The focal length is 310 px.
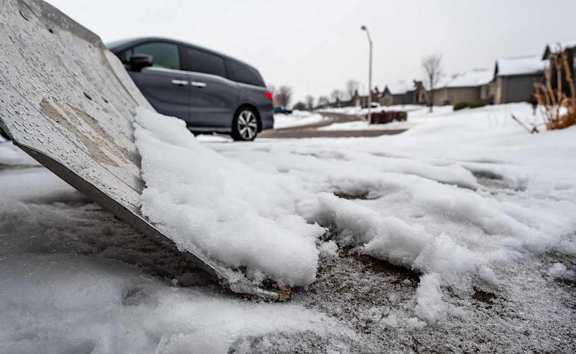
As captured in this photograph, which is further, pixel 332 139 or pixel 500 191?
pixel 332 139

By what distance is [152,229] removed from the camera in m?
0.86

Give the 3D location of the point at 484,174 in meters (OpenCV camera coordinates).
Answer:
(1.49, -0.02, 2.33)

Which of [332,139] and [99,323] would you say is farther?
[332,139]

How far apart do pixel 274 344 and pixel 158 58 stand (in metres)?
4.28

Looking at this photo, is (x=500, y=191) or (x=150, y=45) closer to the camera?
(x=500, y=191)

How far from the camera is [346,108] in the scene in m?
70.8

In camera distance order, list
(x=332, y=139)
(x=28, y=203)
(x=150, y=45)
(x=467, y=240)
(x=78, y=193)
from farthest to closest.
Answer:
(x=332, y=139), (x=150, y=45), (x=78, y=193), (x=28, y=203), (x=467, y=240)

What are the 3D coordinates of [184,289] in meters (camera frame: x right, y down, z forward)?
(-0.30, 0.32, 0.89)

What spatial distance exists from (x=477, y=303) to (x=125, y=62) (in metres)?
4.12

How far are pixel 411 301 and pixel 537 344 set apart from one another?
0.29m

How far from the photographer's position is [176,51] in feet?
14.0

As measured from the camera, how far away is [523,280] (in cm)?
99

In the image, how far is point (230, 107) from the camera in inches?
186

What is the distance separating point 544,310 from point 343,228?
71cm

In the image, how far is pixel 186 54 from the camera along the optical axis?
4363mm

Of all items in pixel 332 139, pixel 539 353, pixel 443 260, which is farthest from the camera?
pixel 332 139

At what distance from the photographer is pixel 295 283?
3.17 feet

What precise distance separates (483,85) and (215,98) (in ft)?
148

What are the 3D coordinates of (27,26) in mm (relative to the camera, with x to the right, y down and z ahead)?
(-1125, -652, 1324)

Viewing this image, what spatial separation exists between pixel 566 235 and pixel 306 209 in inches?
42.4

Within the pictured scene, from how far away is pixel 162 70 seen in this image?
399cm

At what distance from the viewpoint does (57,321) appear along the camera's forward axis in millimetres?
706
